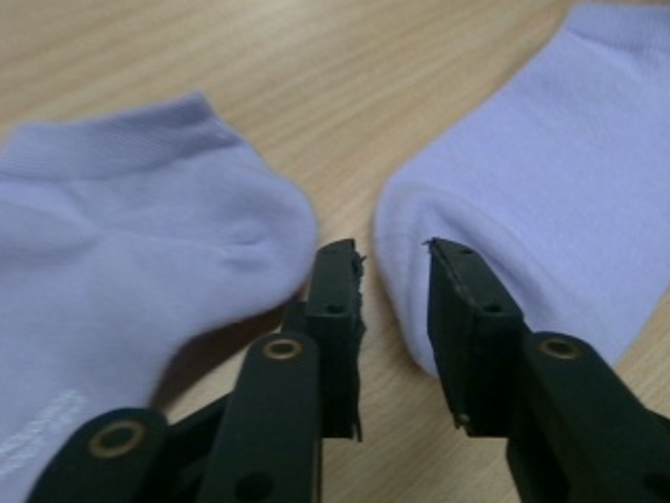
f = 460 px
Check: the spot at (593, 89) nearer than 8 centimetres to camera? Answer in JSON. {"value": false}
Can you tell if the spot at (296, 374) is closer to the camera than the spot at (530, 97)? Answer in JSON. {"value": true}
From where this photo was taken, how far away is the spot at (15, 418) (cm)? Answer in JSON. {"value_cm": 10.7}
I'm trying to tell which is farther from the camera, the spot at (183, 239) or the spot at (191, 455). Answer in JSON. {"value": "spot at (183, 239)"}
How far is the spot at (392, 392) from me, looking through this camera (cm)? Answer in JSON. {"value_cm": 11.9}
